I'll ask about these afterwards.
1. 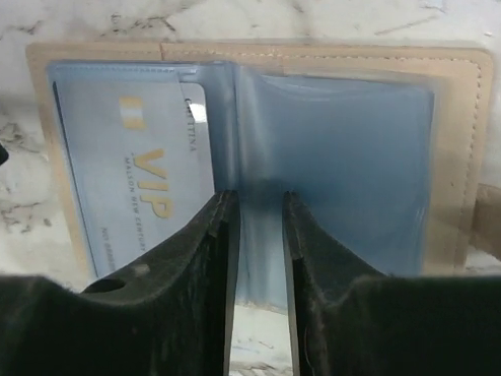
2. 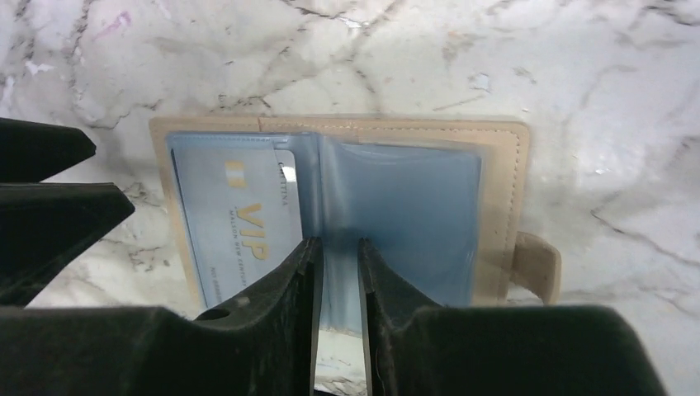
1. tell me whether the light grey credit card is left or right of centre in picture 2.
left
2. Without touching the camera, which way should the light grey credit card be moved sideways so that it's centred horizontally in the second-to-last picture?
right
